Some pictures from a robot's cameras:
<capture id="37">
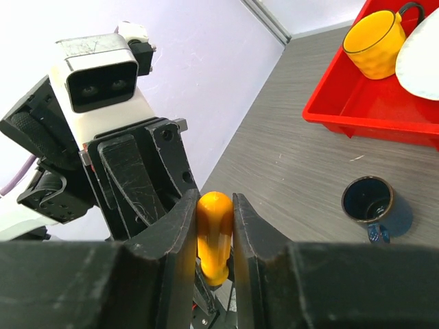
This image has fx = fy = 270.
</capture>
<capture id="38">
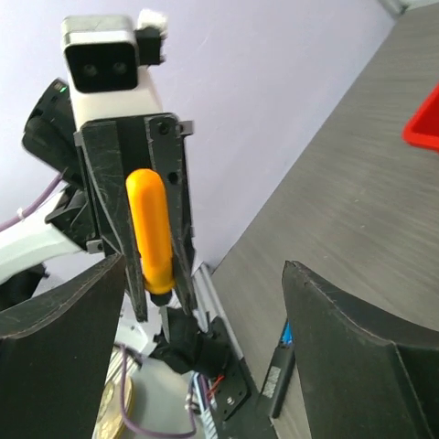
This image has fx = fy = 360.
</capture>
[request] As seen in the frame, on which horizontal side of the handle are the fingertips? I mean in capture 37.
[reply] left
